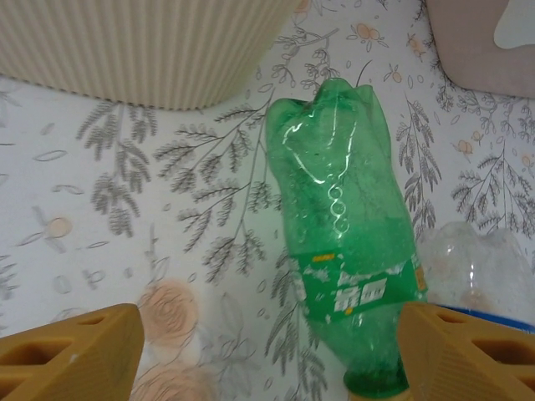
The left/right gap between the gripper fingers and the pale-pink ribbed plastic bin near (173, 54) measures 1.5 inches to the left.
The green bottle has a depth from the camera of 5.3 inches.
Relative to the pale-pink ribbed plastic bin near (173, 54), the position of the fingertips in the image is lower.
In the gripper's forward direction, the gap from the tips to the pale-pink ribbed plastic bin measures 2.7 inches.
